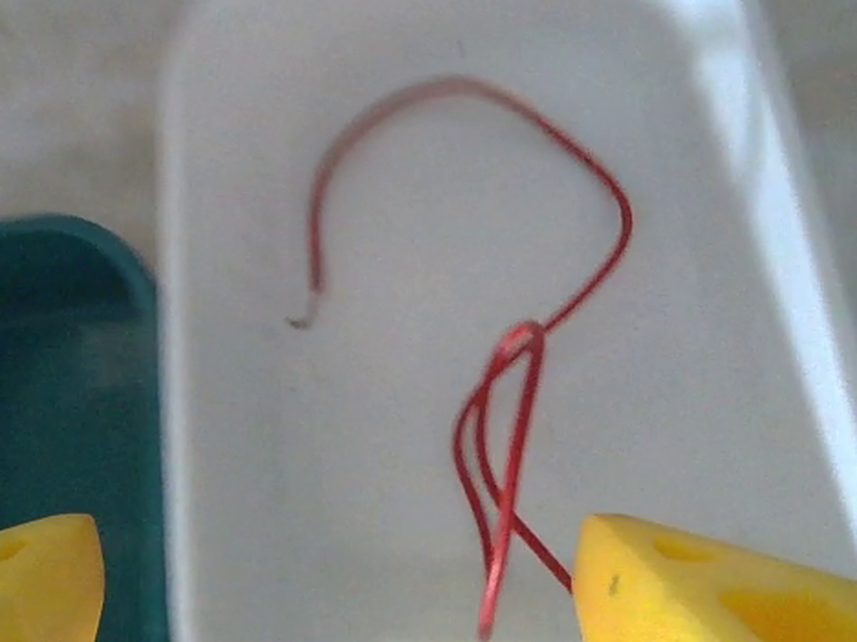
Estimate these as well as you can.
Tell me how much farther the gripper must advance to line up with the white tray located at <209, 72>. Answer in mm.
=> 169
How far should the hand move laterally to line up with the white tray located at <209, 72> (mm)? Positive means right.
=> -40
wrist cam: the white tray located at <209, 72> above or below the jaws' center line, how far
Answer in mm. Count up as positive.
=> +32
